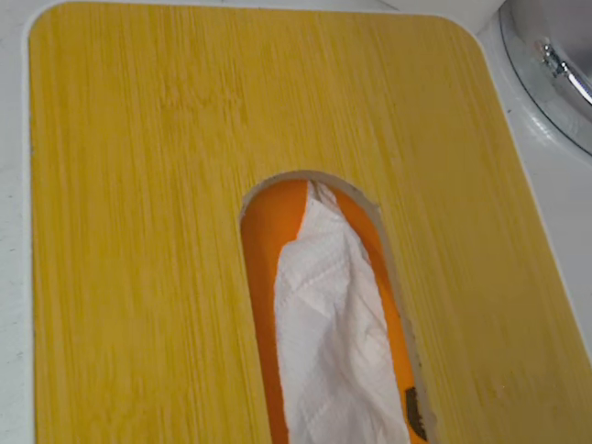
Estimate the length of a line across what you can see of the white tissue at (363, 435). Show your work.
Actual size ≈ 2.7 cm
Endpoints: (289, 441), (407, 432)
Size in the image = √((407 − 289)² + (441 − 432)²) = 118 px
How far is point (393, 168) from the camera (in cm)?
16.4
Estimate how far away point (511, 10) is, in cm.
31.9
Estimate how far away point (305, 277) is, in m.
0.15
